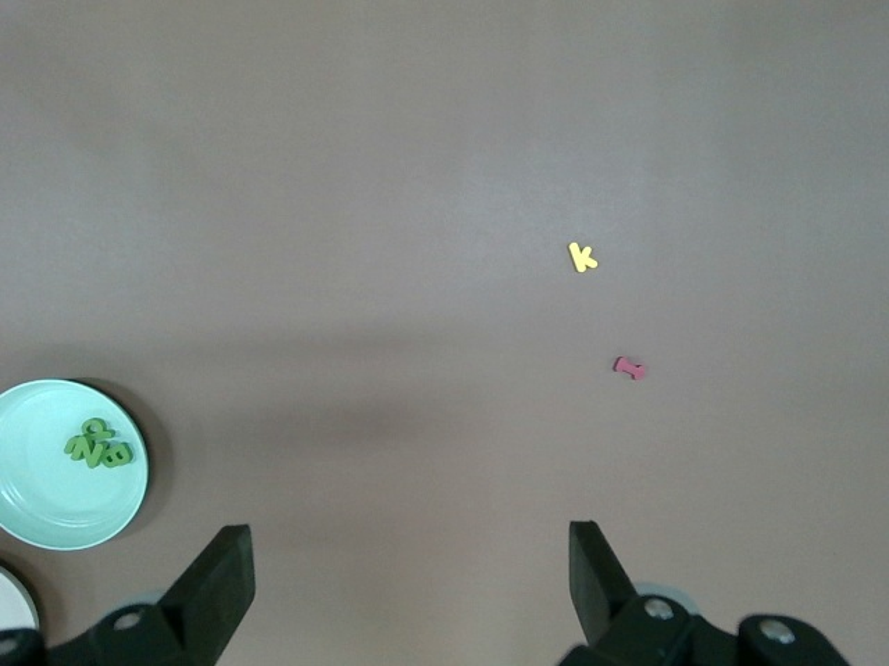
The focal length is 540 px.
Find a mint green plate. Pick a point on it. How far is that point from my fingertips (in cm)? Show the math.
Where the fingertips would meet: pixel (411, 530), depth ≈ 16.4 cm
Mint green plate: pixel (60, 505), depth ≈ 62.4 cm
Ahead = object depth − fingertip depth = 62.4 − 16.4 = 46.0 cm
Right of the fingertips ≈ -44.3 cm
Down from the fingertips ≈ 14.0 cm
Total distance = √(ahead² + right² + down²) = √(46.0² + (-44.3)² + 14.0²) = 65.4 cm
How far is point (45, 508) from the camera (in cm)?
62.2
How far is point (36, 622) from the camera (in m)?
0.635
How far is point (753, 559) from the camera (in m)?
0.634
